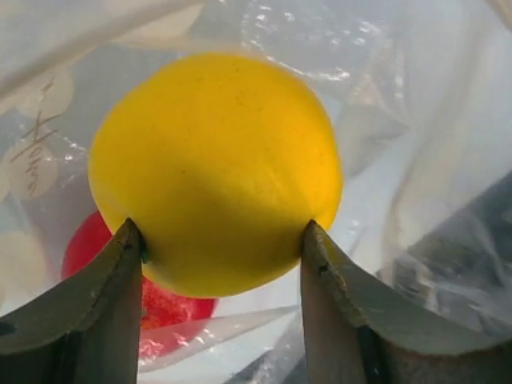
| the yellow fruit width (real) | 6cm |
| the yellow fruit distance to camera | 12cm |
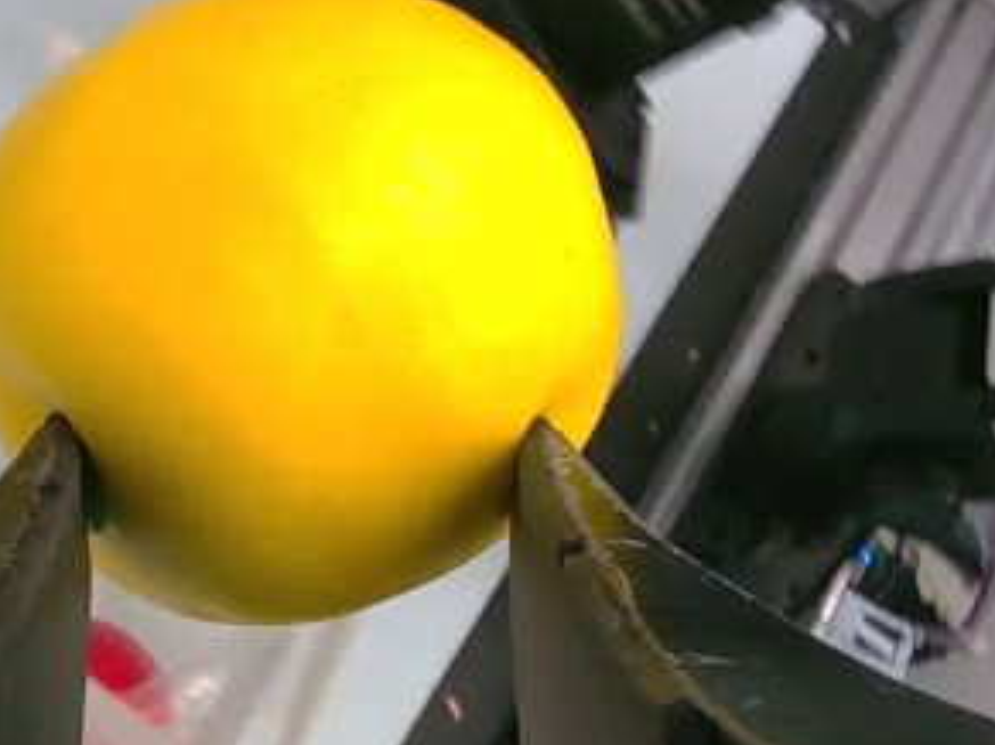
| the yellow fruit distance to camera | 13cm |
